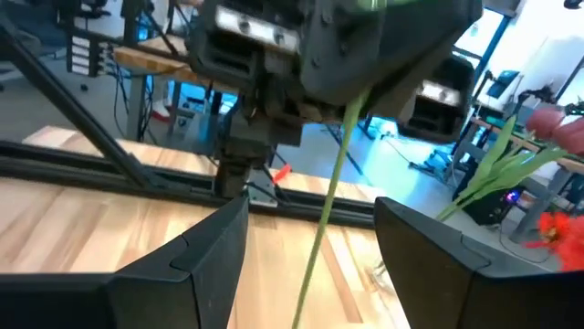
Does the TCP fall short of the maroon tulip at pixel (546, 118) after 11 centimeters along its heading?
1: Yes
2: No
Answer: 1
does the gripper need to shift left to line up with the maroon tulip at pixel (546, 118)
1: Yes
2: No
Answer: 2
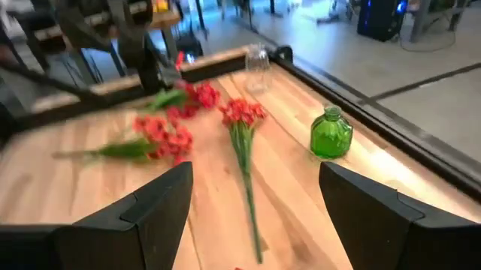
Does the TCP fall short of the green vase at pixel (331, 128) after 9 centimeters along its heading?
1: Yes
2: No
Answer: 1
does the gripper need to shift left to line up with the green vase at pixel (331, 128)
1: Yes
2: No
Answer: 2
